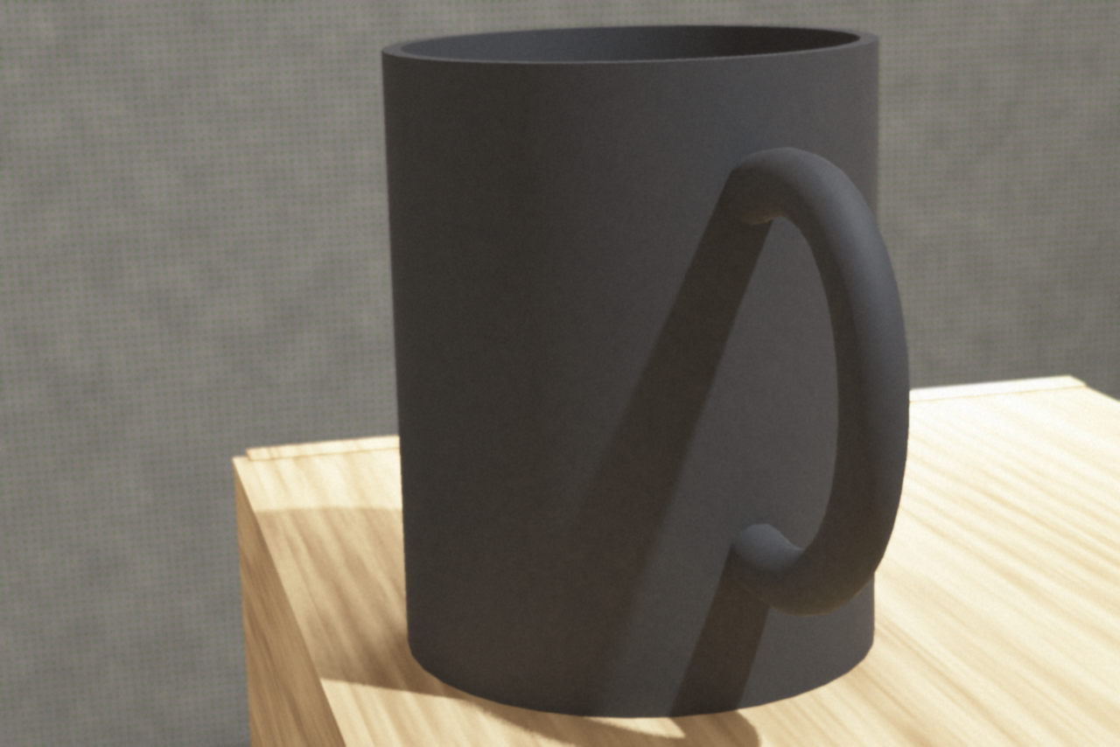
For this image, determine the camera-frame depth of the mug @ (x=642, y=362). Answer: Roughly 12.3 inches.
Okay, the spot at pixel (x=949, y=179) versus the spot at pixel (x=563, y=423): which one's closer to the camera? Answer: The spot at pixel (x=563, y=423).
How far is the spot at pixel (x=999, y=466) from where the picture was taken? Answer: Roughly 18.1 inches.
